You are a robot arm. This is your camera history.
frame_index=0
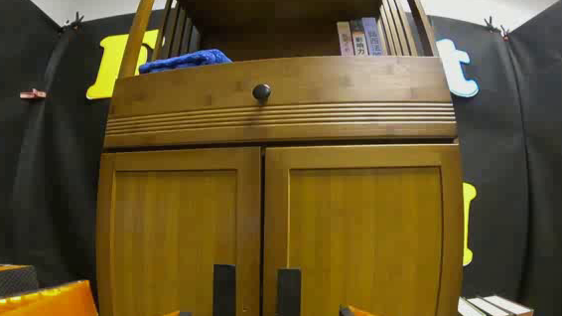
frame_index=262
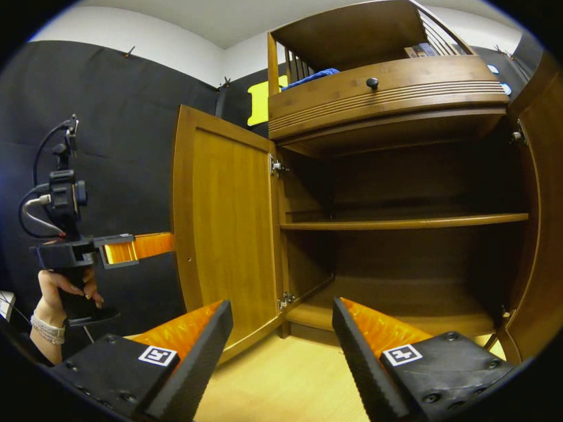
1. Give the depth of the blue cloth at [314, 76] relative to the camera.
It's about 49.2 centimetres away.
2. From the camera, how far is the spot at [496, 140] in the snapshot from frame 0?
I'd say 97.3 centimetres.
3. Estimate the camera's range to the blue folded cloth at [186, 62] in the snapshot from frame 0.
The camera is 57.2 centimetres from the blue folded cloth at [186, 62] in the snapshot from frame 0.
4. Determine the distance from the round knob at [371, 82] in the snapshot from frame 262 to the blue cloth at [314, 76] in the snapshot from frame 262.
About 21.2 centimetres, straight-line.
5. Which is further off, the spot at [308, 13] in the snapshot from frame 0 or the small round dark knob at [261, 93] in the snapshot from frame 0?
That's the spot at [308, 13] in the snapshot from frame 0.
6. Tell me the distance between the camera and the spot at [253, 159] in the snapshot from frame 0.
It's roughly 46.5 centimetres from the lens.
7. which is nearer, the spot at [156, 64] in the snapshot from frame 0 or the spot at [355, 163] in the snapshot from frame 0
The spot at [355, 163] in the snapshot from frame 0, by the look of it.
